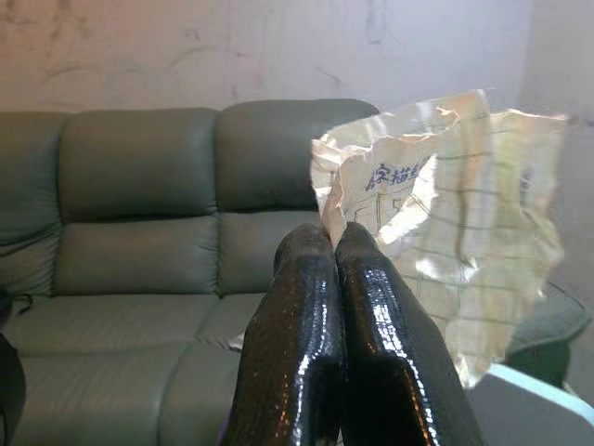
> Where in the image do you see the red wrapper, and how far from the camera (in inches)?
This photo doesn't show any red wrapper.
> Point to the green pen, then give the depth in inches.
This photo doesn't show any green pen.
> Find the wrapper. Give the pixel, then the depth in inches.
column 446, row 214, 5.8in
